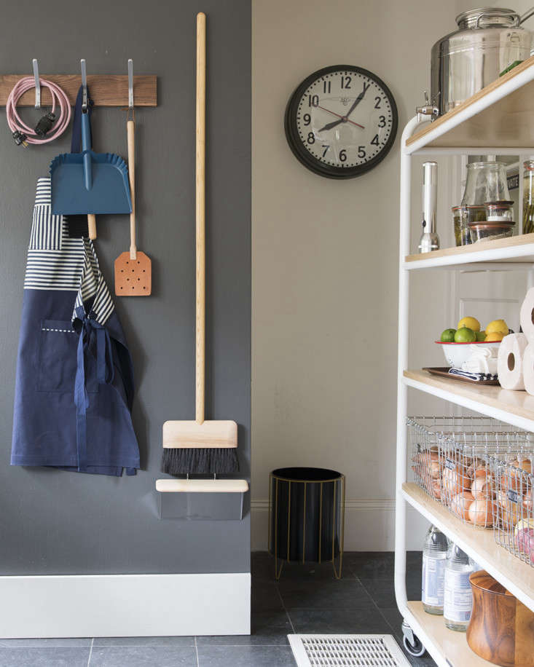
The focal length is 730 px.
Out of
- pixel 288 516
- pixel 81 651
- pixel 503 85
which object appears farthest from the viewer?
pixel 288 516

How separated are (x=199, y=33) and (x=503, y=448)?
5.13 feet

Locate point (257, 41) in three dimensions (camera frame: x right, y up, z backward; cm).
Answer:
(-4, 124, -310)

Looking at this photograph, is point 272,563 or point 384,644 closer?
point 384,644

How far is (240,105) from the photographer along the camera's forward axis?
2.33 metres

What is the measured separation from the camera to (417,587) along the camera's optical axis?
2777 mm

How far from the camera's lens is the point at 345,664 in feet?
7.09

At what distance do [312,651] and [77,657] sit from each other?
716 mm

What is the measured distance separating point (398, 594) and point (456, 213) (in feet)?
3.91

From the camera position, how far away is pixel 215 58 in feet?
7.57

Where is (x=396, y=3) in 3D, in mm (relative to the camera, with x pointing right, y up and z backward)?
(557, 1418, -3125)

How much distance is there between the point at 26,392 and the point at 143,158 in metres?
0.83

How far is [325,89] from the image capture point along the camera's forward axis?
3084mm

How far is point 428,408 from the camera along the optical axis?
321 cm

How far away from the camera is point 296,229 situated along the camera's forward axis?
124 inches

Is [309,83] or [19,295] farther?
[309,83]

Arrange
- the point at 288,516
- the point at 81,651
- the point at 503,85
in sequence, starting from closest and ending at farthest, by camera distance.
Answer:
the point at 503,85 → the point at 81,651 → the point at 288,516

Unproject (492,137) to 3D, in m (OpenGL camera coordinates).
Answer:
(0.64, 0.56, -2.06)

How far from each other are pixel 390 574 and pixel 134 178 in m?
1.83

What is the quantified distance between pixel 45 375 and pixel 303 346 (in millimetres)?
1246

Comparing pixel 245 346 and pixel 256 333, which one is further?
pixel 256 333

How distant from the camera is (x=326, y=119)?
3092 millimetres

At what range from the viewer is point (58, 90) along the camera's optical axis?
7.37 feet
